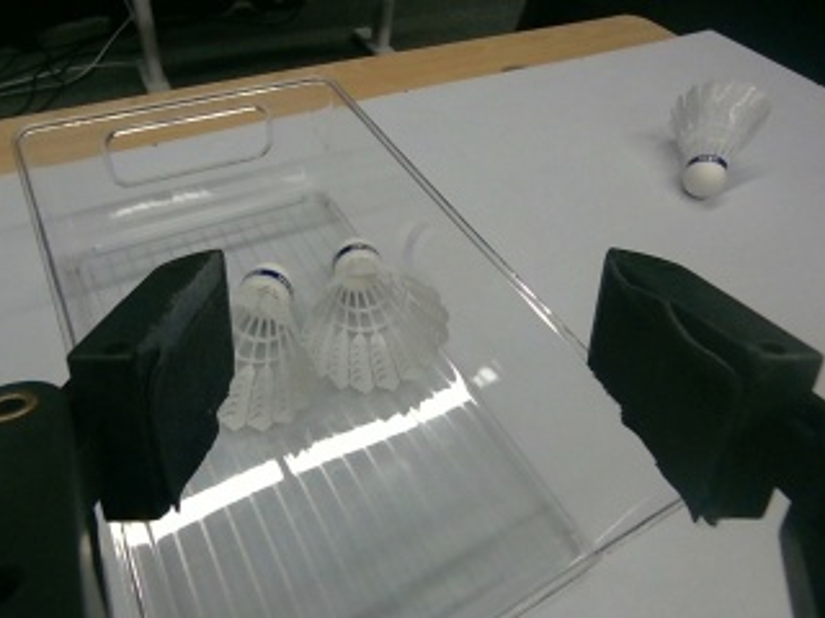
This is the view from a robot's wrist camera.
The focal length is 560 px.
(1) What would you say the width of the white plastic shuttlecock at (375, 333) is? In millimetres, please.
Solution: I'd estimate 60 millimetres.
